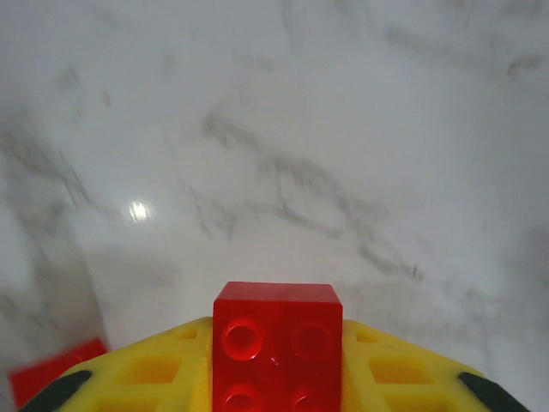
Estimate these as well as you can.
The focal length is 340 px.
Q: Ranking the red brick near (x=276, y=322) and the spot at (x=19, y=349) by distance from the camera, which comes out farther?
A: The spot at (x=19, y=349) is more distant.
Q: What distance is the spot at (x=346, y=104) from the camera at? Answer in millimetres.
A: The camera is 159 mm from the spot at (x=346, y=104).
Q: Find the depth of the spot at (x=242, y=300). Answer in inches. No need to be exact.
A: 3 in or so.
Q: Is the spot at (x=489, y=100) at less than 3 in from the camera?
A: no
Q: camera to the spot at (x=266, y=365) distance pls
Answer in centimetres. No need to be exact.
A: It's about 8 cm away.
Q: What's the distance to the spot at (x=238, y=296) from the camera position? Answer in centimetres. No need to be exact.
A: Approximately 8 cm.
